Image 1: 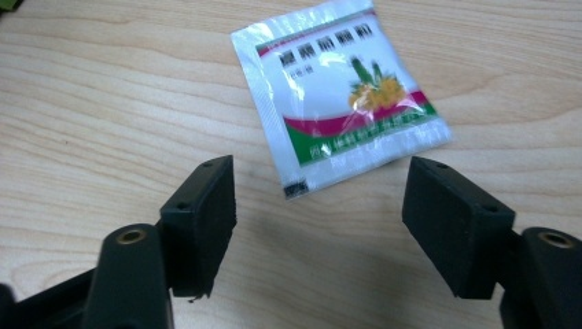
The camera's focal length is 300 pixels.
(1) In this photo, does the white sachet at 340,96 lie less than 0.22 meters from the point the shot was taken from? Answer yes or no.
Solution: Yes.
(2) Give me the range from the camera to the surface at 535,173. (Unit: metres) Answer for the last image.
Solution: It's roughly 0.113 meters from the lens.
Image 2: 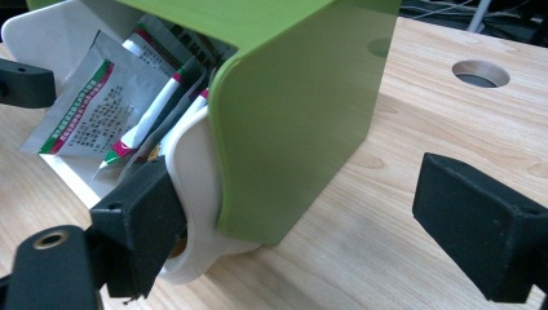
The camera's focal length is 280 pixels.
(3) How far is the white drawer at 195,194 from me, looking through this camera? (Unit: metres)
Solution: 0.086 meters from the camera.
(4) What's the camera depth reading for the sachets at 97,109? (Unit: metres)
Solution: Roughly 0.149 meters from the viewpoint.
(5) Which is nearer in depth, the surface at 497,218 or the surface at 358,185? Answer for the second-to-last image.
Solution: Looks like the surface at 497,218.
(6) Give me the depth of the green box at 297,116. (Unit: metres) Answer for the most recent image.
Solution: Approximately 0.117 meters.
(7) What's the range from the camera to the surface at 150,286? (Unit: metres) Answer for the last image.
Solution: The camera is 0.070 meters from the surface at 150,286.
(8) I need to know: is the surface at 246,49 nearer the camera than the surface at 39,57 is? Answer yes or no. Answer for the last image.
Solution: Yes.
